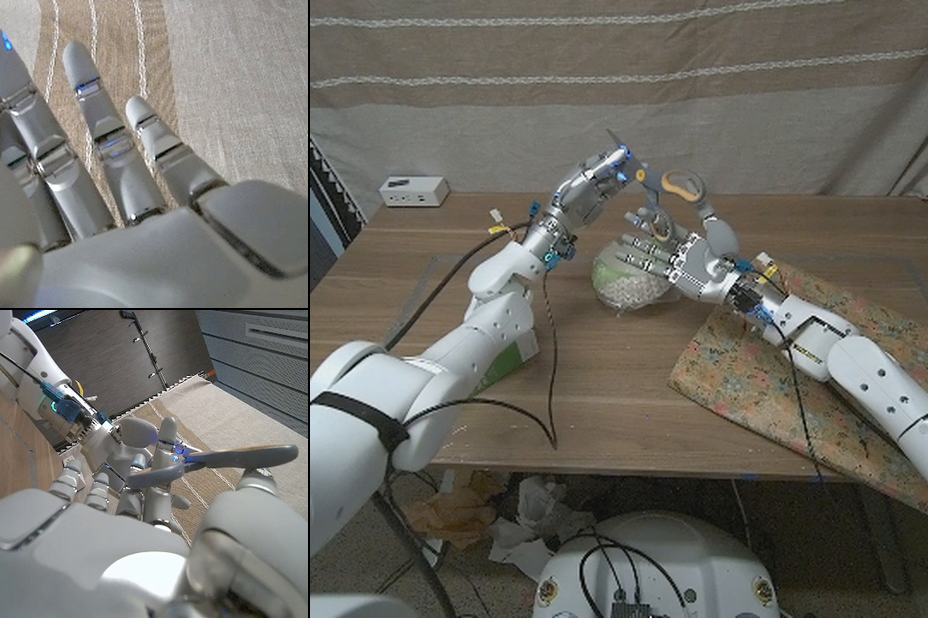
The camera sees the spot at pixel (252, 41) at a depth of 58.2 centimeters.
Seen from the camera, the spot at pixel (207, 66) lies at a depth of 57.8 centimeters.
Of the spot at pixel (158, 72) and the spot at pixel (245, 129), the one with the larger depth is the spot at pixel (158, 72).
